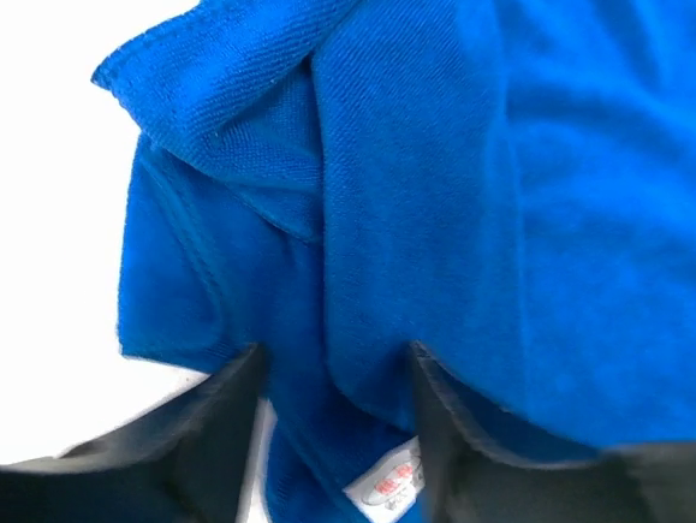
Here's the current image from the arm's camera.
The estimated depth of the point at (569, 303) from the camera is 185 mm.
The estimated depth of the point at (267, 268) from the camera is 142 mm.
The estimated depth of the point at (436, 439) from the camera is 81 mm.
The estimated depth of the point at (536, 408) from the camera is 185 mm.
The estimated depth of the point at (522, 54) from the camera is 170 mm.
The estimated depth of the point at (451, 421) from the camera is 84 mm.
